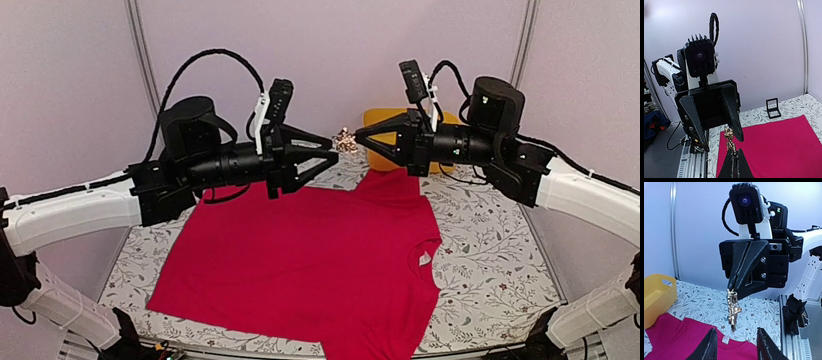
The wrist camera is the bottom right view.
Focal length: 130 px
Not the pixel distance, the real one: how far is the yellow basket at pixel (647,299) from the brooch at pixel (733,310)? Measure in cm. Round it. around 70 cm
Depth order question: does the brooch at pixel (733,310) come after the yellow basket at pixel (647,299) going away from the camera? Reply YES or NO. NO
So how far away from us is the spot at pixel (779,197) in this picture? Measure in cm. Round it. around 53 cm
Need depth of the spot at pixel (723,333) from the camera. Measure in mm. around 486 mm
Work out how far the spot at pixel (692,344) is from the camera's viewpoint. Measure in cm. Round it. around 41 cm
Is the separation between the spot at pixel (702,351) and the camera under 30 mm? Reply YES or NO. NO
